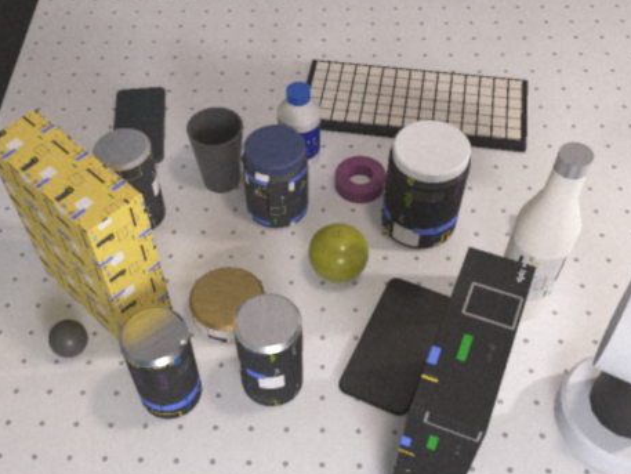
the ball near x=68, y=339 depth (from camera)	31.2 inches.
depth at the can near x=269, y=348	27.4 inches.
nearest to cam (the keyboard near x=419, y=98|the surface at x=467, y=297)	The surface at x=467, y=297.
sensor-to-surface at x=486, y=138 distance	39.8 inches.
